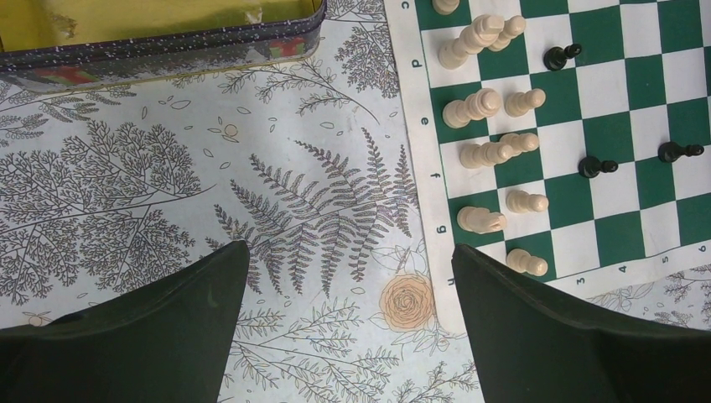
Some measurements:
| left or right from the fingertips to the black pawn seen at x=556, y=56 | right |
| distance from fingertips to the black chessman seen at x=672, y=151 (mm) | 268 |
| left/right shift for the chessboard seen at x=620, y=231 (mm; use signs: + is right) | 200 |
